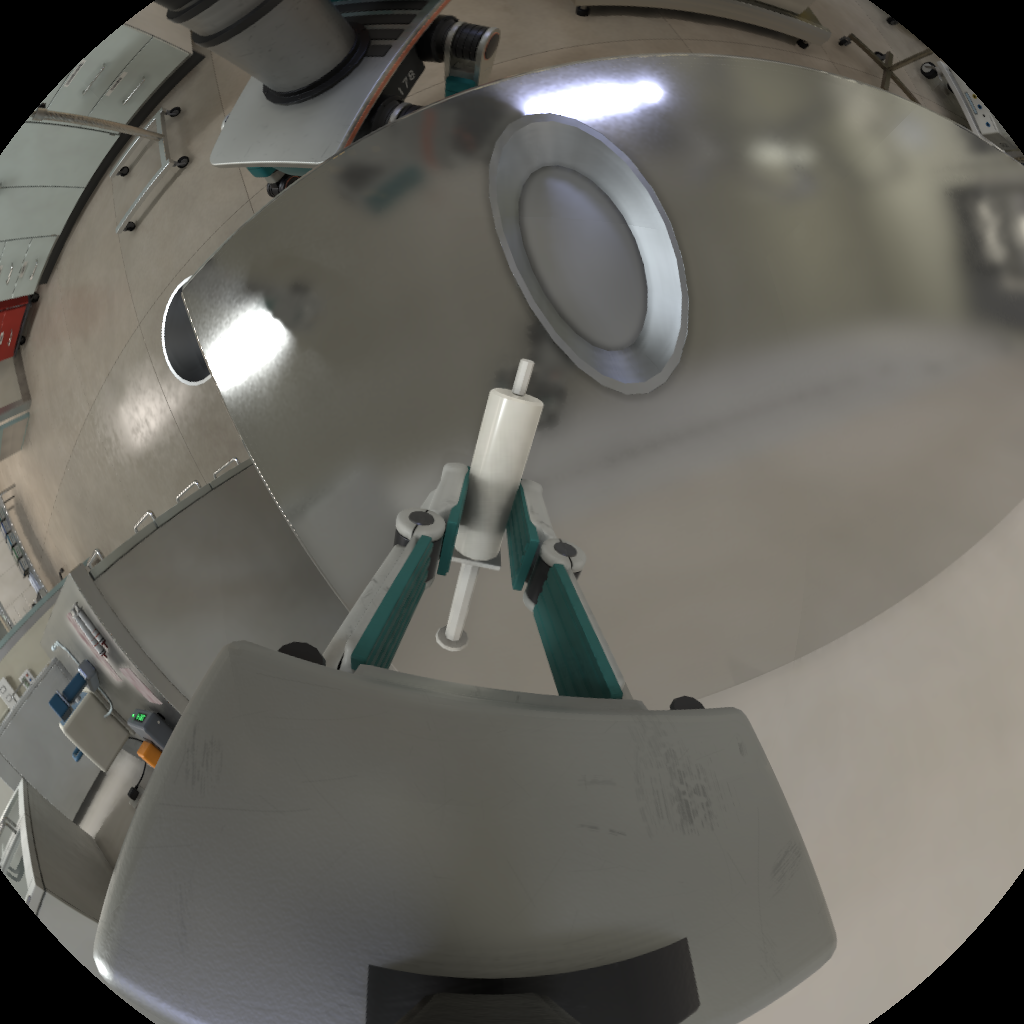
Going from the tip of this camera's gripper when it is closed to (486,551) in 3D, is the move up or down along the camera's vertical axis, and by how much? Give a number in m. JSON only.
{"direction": "down", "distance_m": 0.020}

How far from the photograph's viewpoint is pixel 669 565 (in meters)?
0.297

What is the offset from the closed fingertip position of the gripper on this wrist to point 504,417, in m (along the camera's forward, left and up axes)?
(-0.022, -0.008, 0.038)

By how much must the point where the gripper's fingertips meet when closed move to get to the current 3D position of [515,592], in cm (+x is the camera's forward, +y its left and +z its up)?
(14.5, -1.4, -7.0)

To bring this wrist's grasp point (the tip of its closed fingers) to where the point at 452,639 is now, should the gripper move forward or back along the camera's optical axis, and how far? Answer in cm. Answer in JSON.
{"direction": "forward", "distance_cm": 4.3}

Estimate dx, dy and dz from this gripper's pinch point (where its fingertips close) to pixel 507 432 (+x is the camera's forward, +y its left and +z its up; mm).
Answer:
(-19, -9, 32)

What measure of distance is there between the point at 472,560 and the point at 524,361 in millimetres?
96

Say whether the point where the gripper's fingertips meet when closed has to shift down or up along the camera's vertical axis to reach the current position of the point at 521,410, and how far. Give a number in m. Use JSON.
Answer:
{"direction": "up", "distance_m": 0.040}

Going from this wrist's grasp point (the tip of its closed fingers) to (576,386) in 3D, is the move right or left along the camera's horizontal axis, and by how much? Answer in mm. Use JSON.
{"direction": "right", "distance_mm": 54}

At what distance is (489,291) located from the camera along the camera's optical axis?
0.212m

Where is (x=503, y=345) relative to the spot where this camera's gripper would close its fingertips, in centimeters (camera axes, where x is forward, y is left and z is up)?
(5.6, -0.5, 10.7)

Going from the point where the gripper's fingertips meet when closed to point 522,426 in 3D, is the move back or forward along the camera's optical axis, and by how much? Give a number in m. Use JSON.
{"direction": "back", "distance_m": 0.019}

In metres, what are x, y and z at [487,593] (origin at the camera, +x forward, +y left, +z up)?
(0.319, 0.021, -0.070)

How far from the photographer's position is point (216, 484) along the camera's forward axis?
26.25 inches

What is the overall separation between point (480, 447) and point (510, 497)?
0.088 ft

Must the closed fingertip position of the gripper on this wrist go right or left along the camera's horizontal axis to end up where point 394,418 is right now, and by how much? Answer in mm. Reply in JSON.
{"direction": "left", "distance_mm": 73}

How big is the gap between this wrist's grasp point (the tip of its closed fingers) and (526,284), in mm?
126

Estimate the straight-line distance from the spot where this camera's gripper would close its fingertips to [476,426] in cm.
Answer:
10.1

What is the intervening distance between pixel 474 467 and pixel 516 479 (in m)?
0.019

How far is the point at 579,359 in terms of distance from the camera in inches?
7.78
